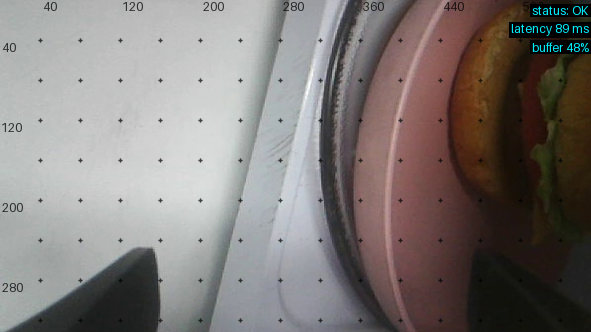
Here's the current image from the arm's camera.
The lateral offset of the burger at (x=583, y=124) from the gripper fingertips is 4.8 in to the right.
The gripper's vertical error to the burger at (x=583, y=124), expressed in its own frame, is 0.2 in up.
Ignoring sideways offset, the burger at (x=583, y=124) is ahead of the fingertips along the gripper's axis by 4.3 in.
